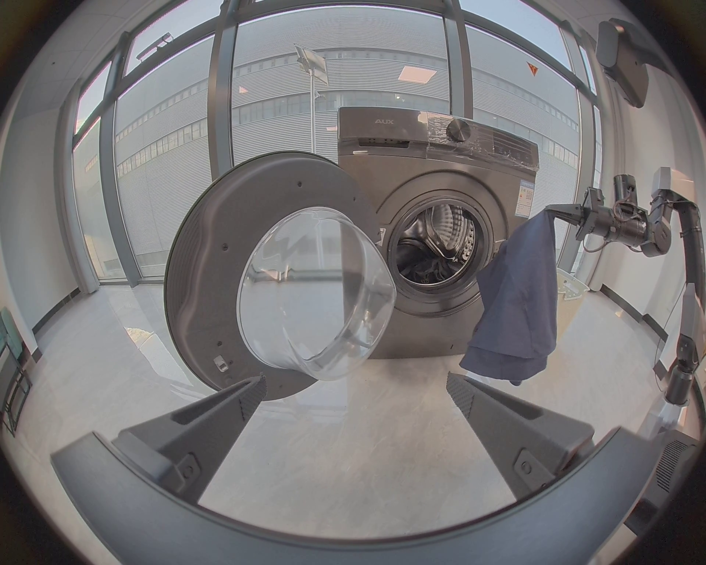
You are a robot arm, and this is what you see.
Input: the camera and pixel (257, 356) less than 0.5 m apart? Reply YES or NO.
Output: YES
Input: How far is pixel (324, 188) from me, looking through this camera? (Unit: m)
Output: It's about 0.273 m away.
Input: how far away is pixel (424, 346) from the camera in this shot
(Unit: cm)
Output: Looks like 69.9 cm.
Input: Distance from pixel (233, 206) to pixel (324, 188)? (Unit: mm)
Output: Just about 142 mm.
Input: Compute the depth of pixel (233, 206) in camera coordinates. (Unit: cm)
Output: Close to 17.6 cm.
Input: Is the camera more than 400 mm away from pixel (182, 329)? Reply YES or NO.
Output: NO
